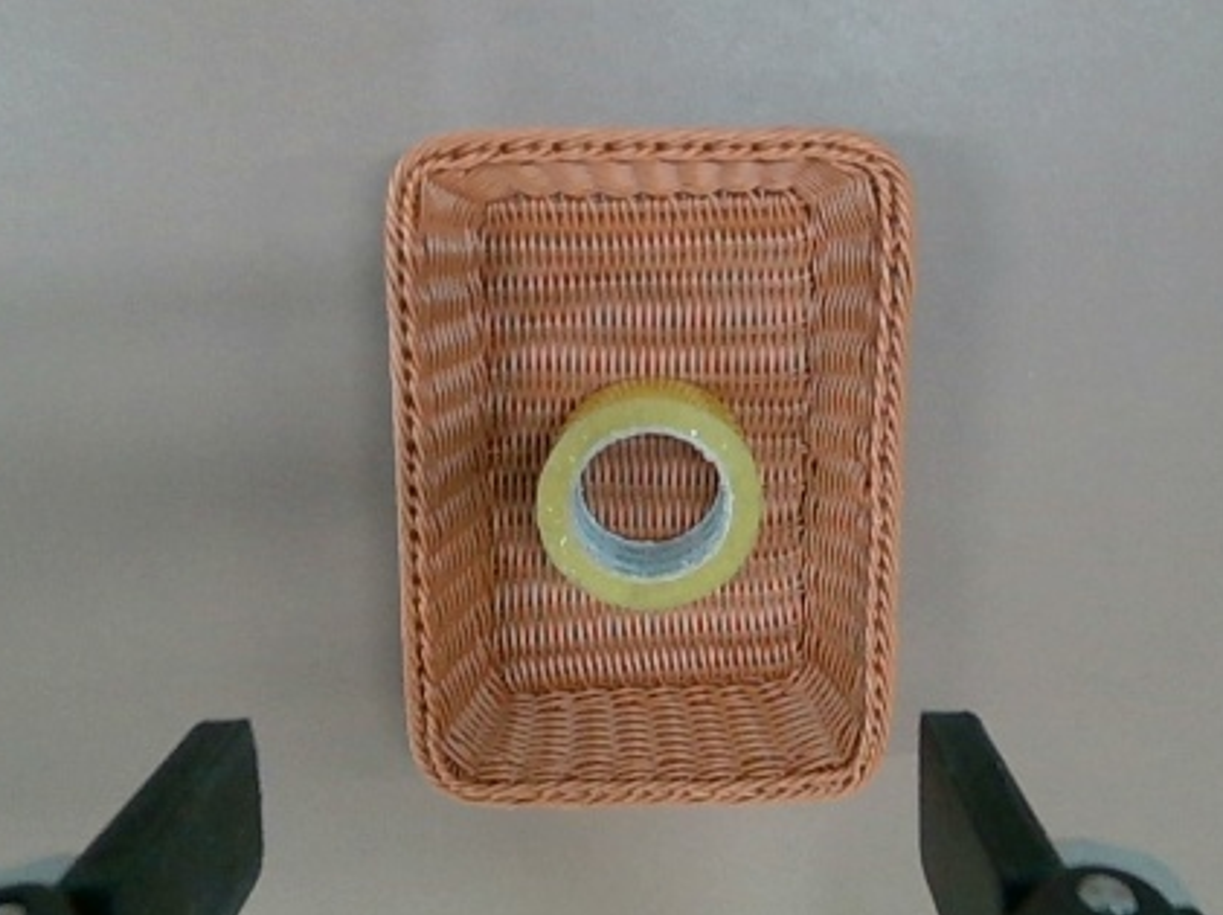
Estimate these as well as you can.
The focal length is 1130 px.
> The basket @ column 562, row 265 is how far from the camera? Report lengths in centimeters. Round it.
58 centimeters
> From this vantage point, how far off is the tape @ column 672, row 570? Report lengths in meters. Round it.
0.57 meters
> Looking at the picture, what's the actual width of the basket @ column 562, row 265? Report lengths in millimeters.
244 millimeters
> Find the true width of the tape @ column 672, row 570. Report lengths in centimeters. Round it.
11 centimeters
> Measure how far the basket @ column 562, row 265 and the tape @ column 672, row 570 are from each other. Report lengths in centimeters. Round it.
17 centimeters
